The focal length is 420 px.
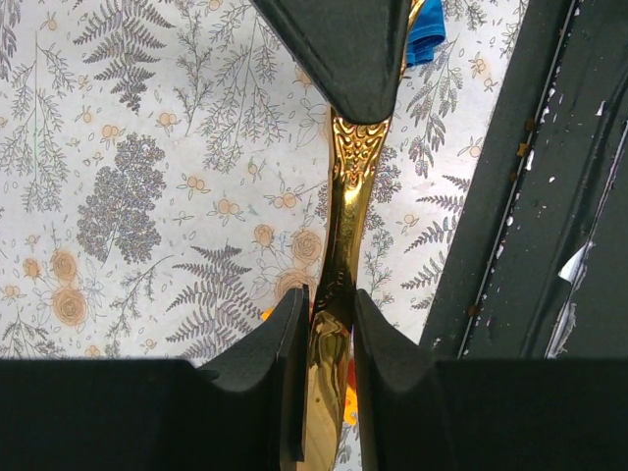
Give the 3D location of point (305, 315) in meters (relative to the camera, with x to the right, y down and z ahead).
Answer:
(-0.002, 0.023, 0.120)

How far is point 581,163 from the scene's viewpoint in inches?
12.01

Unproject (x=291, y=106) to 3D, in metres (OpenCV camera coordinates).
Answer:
(-0.018, -0.107, 0.354)

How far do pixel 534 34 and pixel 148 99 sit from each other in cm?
32.2

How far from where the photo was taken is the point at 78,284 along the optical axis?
426mm

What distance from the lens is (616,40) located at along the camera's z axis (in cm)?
29.0

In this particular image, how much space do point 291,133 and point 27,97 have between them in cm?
26.4

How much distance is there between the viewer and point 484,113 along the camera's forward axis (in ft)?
1.04

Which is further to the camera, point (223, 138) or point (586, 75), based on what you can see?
point (223, 138)

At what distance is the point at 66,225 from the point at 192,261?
0.14 m

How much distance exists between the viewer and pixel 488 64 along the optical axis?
314 mm

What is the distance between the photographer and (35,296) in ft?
1.45

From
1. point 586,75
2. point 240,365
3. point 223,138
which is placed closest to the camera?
point 240,365

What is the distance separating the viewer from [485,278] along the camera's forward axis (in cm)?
33.2

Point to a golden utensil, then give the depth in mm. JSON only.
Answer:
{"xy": [351, 187], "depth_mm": 121}

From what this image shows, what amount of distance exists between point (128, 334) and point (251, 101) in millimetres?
253

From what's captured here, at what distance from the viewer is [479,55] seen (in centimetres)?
31.4

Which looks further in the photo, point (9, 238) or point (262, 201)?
point (9, 238)
